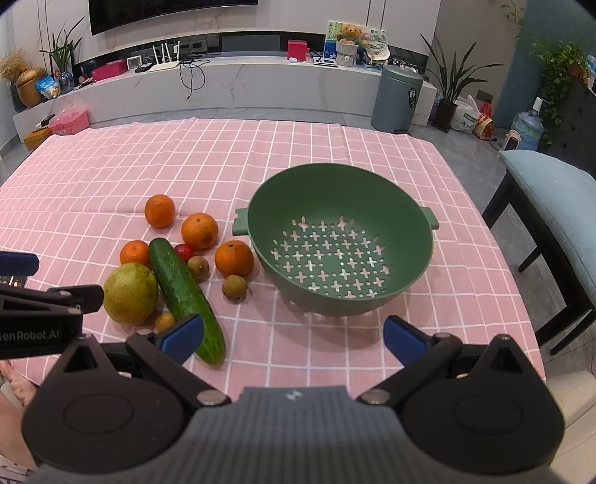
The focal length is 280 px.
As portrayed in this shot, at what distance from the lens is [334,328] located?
0.945 ft

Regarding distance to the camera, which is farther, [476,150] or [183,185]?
[476,150]

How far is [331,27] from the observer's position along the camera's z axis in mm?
1380

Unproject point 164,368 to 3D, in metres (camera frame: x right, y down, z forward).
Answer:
(-0.035, 0.032, 0.064)

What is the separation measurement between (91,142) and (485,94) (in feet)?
8.572

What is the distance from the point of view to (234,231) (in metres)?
0.258

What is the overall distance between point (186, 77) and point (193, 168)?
56.43 inches

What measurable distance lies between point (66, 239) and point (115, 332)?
0.212 meters

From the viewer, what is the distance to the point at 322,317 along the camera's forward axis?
0.972 feet

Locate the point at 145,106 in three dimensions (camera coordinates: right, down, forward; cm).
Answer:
(-103.0, -98.9, 151.8)

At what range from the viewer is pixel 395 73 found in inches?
48.80

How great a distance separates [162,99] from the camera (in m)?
1.503

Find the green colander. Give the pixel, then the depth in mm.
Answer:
[339, 208], 376 mm

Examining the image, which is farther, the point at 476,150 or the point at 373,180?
the point at 476,150

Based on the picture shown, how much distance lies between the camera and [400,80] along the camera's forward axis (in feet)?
4.115

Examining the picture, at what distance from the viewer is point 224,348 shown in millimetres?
256

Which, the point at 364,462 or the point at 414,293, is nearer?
the point at 364,462

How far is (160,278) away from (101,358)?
224 mm
